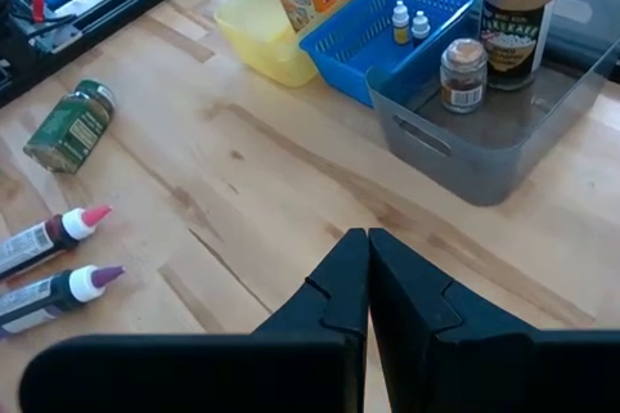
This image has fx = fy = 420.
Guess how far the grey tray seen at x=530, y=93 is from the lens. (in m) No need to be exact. Roughly 0.40 metres.
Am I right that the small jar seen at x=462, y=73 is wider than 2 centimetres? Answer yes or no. yes
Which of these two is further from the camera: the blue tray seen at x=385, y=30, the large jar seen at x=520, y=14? I think the blue tray.
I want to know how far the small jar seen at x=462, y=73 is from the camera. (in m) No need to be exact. It's about 0.36 metres away.
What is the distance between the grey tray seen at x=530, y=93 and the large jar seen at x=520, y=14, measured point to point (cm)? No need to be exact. Estimated: 9 centimetres.
